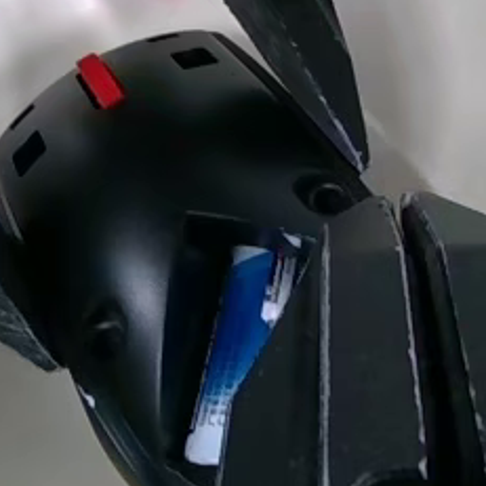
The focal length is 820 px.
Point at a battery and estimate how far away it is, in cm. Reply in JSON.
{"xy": [240, 341], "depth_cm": 12.4}
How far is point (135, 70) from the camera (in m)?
0.15
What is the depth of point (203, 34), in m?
0.17
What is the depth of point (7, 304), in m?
0.12
